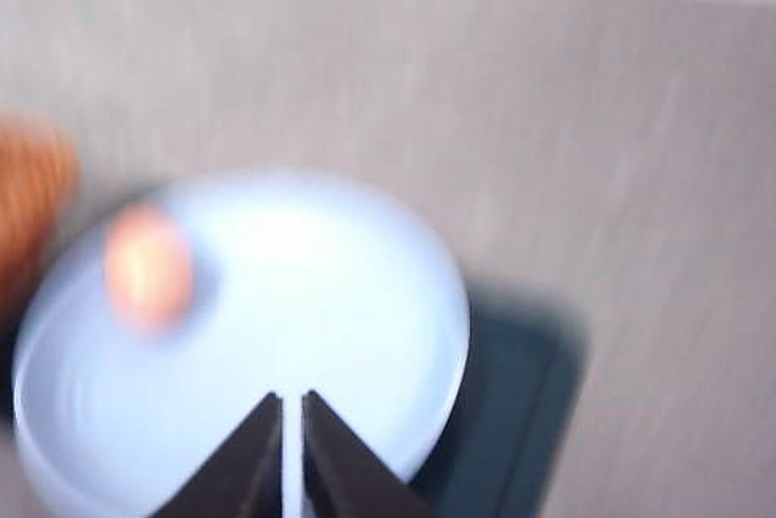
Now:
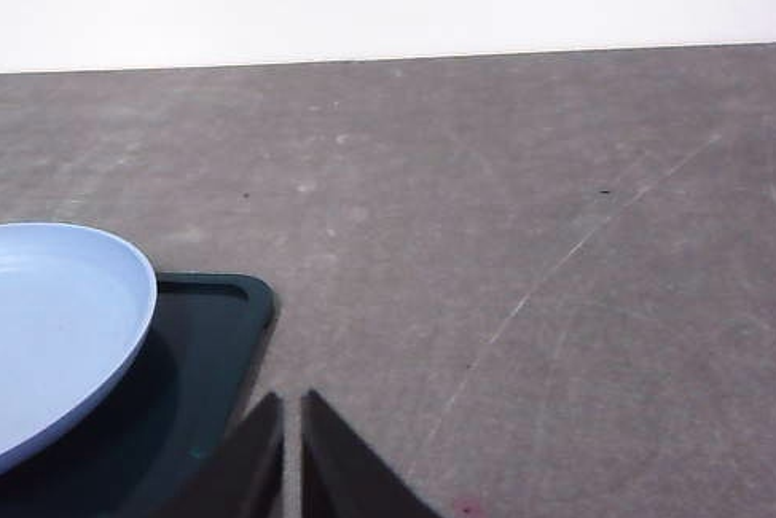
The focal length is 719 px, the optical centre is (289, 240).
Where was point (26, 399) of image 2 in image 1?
hidden
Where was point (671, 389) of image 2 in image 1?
out of view
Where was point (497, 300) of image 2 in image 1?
out of view
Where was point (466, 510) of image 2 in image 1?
out of view
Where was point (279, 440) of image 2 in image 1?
on the gripper
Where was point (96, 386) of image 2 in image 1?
[405, 468]
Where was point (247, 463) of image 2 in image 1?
on the gripper
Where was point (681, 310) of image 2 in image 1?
out of view
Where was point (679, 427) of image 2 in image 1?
out of view
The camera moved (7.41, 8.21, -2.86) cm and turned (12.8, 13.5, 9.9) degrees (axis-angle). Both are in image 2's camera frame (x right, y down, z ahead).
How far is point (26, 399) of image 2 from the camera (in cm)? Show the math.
Same point in image 1: hidden, so can't triangulate
Estimated depth ≈ 31.3 cm
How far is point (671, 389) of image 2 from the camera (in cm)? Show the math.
Same point in image 1: out of view, so can't triangulate
Estimated depth ≈ 29.7 cm
